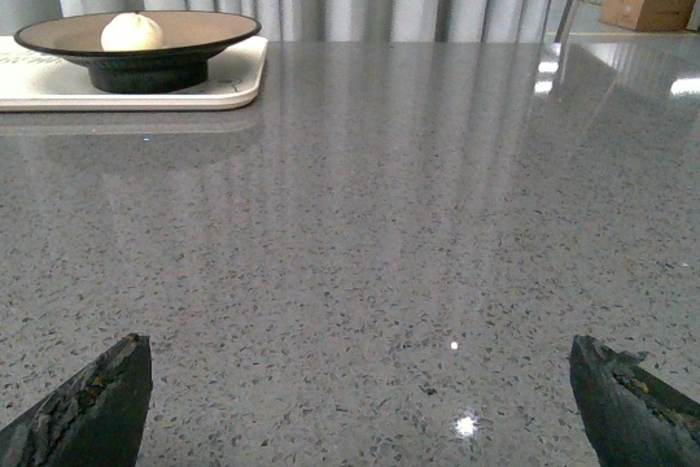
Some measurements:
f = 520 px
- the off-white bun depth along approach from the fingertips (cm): 41.0
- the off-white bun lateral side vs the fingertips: left
